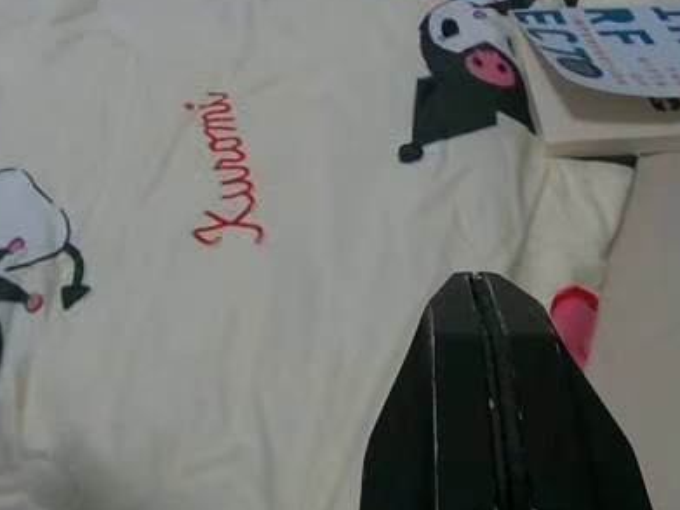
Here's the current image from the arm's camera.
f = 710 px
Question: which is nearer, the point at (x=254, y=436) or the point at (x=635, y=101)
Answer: The point at (x=254, y=436).

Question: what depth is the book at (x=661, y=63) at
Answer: 48.8 cm.

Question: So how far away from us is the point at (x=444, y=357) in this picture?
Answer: 8.2 cm.

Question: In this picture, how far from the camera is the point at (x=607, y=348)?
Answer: 42.5 cm.

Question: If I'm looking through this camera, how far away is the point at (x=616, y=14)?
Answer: 54.3 cm.

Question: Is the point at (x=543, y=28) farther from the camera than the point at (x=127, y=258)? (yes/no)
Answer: Yes.

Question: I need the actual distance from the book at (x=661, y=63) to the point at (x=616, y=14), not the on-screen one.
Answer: 7.8 cm.

